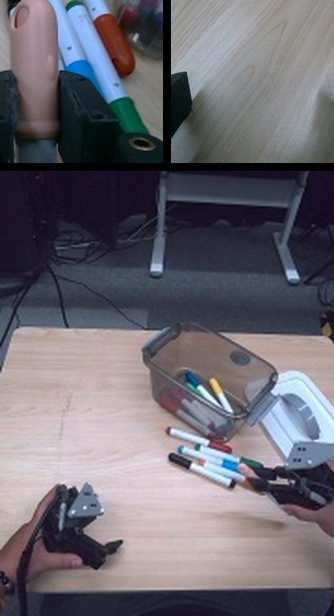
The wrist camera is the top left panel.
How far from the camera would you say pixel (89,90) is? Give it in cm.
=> About 9.1 centimeters from the camera.
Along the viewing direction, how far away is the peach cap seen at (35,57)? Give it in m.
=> The depth is 0.099 meters.
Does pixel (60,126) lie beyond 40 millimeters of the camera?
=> Yes.
